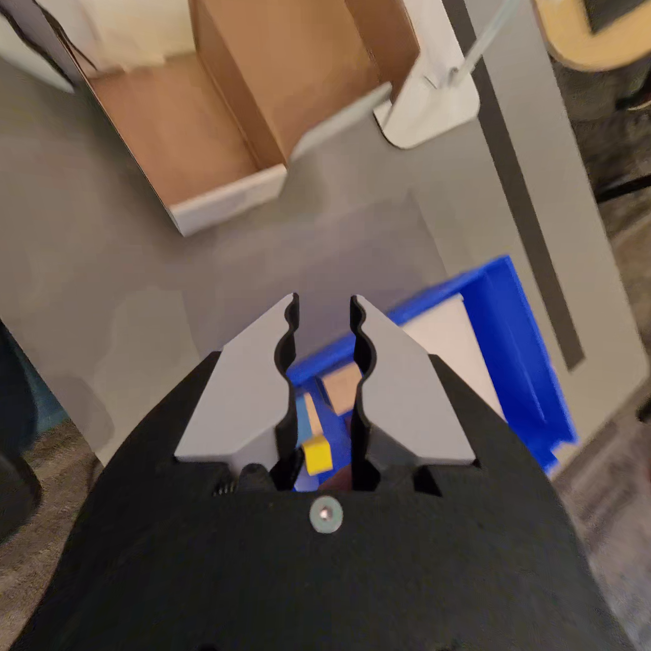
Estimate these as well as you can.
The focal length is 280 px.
In this image, the depth of the open box at x=181, y=139 is roughly 26.3 centimeters.
The blue bin at x=512, y=352 lies at roughly 30.2 centimeters from the camera.
A straight line from the blue bin at x=512, y=352 to the open box at x=181, y=139 would be 40.2 centimeters long.
Relative to the camera, the point at x=300, y=541 sits at a depth of 4.7 centimeters.
From where the picture was taken, the yellow cube at x=317, y=459 is about 27.5 centimeters away.
Looking at the point at x=591, y=396 and the point at x=88, y=279, the camera sits closer to the point at x=88, y=279.
Relative to the camera, the white closed box at x=444, y=338 sits at a depth of 29.1 centimeters.
